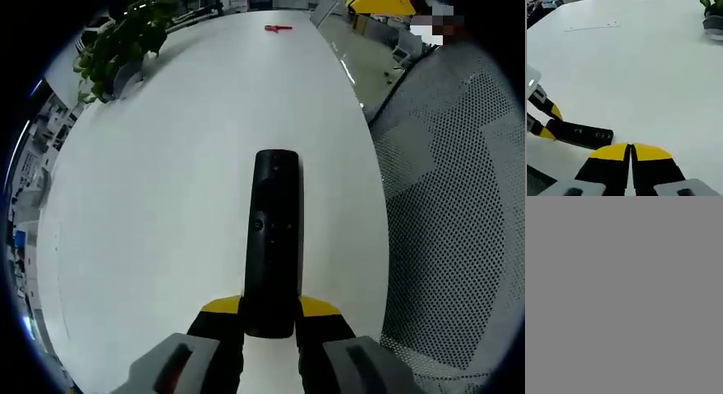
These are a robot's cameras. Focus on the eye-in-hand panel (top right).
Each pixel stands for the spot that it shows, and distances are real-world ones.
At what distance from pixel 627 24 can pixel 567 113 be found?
43.6 cm

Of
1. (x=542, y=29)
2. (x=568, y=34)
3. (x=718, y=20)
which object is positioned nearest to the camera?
(x=718, y=20)

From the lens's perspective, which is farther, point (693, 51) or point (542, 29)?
point (542, 29)

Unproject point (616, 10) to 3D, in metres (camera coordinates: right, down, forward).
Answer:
(-0.050, -0.454, 0.715)

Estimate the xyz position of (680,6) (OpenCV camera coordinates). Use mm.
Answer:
(277, -446, 635)

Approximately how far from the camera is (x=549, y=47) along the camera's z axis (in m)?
0.572

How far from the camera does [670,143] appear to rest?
10.00 inches

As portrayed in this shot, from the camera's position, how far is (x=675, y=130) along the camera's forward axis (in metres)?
0.267

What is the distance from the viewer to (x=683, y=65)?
1.210ft

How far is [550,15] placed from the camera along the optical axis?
3.127 feet

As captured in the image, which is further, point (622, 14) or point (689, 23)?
point (622, 14)

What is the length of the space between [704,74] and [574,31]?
56.8 cm

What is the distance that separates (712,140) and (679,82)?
6.14 inches

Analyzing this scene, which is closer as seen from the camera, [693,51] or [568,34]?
[693,51]

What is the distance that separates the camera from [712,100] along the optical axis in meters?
0.289

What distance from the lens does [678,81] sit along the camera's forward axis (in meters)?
0.341

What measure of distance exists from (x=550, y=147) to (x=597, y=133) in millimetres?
112

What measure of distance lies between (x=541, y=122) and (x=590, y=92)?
14.5 cm

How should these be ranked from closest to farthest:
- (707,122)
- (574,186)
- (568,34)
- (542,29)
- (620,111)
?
(574,186), (707,122), (620,111), (568,34), (542,29)

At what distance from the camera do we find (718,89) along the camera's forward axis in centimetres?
30.2

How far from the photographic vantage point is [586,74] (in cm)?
41.2

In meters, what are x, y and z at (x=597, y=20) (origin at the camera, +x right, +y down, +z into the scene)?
(-0.136, -0.362, 0.658)

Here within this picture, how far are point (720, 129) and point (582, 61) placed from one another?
1.352 feet
